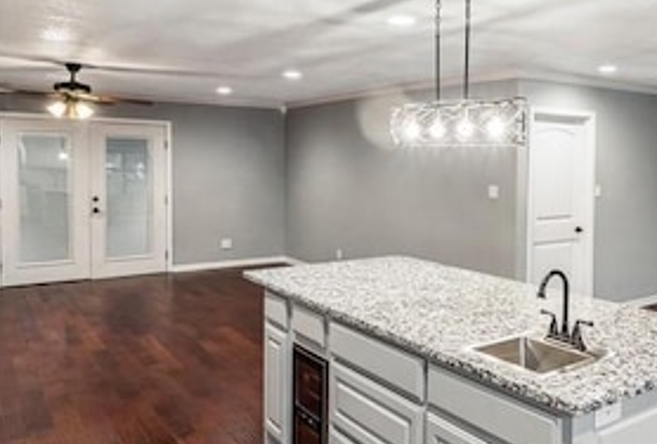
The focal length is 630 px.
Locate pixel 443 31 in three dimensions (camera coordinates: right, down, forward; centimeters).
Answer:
(75, -121, 387)

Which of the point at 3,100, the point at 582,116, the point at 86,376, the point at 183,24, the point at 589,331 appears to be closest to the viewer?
the point at 589,331

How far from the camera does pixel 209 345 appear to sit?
5509 millimetres

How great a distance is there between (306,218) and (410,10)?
19.0 feet

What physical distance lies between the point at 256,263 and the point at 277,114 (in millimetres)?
2190

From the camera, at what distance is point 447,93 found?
6.21 meters

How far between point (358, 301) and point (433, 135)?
907 mm

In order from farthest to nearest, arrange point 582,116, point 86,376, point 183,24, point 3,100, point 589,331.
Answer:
point 3,100 > point 582,116 > point 86,376 > point 183,24 > point 589,331

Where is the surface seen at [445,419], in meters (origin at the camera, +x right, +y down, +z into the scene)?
(0.41, 0.65, 2.11)

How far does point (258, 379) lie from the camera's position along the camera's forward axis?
4651mm

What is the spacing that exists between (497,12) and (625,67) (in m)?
2.26

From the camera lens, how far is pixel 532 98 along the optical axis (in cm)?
543

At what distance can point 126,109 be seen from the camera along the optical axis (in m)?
8.58

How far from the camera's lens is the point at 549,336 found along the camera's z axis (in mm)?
2223

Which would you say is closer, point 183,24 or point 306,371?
point 306,371

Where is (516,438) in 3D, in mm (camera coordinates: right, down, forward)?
(556, 624, 1798)

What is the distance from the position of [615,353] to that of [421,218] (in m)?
4.75

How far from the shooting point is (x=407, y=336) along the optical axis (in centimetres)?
225

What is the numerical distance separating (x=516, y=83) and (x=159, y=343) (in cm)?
377

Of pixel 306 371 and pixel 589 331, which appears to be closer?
pixel 589 331

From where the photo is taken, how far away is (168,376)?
4.80 m

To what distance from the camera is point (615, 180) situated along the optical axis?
604cm

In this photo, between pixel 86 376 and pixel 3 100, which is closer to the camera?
pixel 86 376
